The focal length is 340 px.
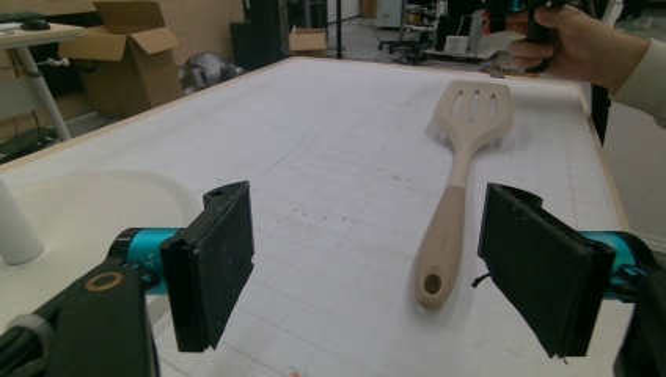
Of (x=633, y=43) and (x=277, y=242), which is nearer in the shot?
(x=277, y=242)

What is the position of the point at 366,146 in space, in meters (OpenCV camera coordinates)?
(0.034, -0.043, 0.352)

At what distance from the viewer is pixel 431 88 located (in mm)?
515

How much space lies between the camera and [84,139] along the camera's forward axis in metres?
0.389

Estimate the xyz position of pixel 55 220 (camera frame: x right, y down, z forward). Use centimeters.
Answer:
(-19.7, 2.3, 24.0)

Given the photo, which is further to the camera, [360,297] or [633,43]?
[633,43]

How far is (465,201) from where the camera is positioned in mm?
251

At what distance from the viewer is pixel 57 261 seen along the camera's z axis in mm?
206

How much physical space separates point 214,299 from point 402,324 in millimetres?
128

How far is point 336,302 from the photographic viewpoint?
0.622 ft

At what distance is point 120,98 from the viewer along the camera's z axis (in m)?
2.107

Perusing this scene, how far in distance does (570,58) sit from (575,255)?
435 mm

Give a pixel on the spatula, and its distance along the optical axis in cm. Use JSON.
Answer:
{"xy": [459, 184], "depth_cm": 27.8}

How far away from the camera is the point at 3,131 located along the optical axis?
1823 mm

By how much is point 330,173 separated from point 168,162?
161mm

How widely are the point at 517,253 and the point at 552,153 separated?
305mm

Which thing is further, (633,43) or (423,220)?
(633,43)

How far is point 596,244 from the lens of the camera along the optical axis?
0.213 feet
